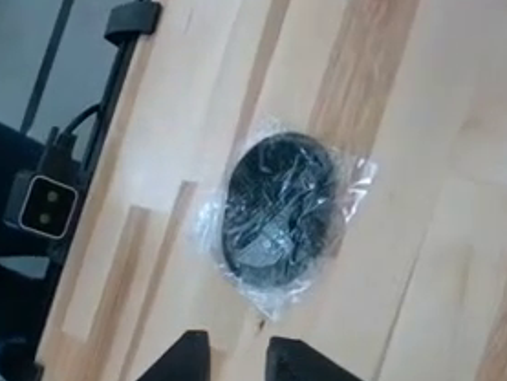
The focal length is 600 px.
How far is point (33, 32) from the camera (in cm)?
218.1
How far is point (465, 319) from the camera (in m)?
0.285
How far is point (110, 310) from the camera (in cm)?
44.1
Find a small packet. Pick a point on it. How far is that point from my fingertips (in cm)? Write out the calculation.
Where the fingertips would meet: at (238, 353), depth ≈ 10.9 cm
Small packet: at (277, 215), depth ≈ 35.6 cm
Ahead = object depth − fingertip depth = 35.6 − 10.9 = 24.7 cm
Right of the fingertips ≈ 4.7 cm
Down from the fingertips ≈ -4.0 cm
Distance = √(ahead² + right² + down²) = √(24.7² + 4.7² + (-4.0)²) = 25.5 cm
